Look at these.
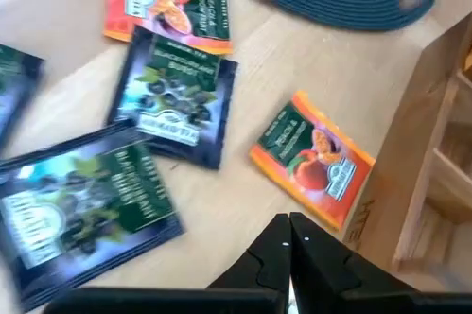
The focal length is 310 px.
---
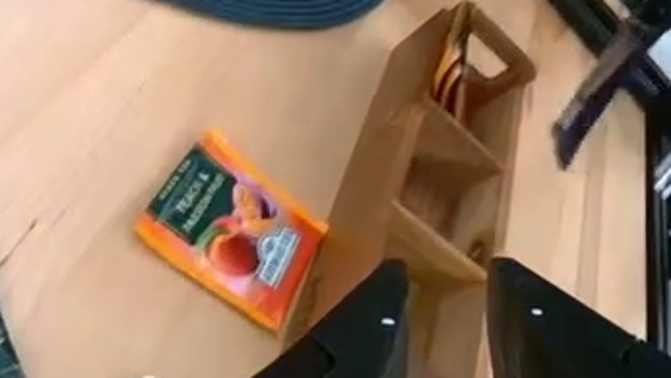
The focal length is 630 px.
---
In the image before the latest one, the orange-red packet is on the right.
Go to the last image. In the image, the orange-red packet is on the left.
